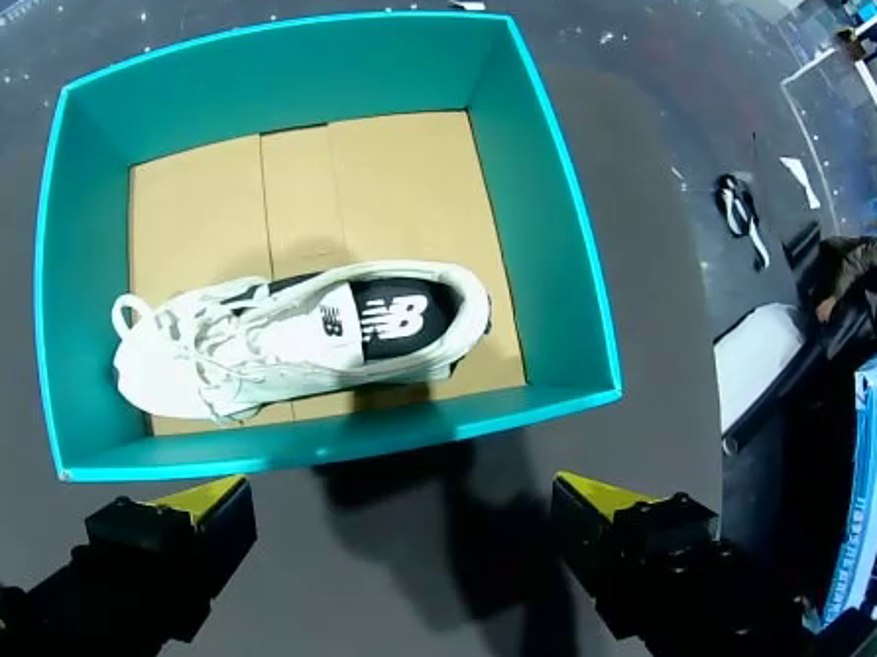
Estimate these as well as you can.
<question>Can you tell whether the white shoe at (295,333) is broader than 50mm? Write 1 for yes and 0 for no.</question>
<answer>1</answer>
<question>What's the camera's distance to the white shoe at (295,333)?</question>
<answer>261mm</answer>
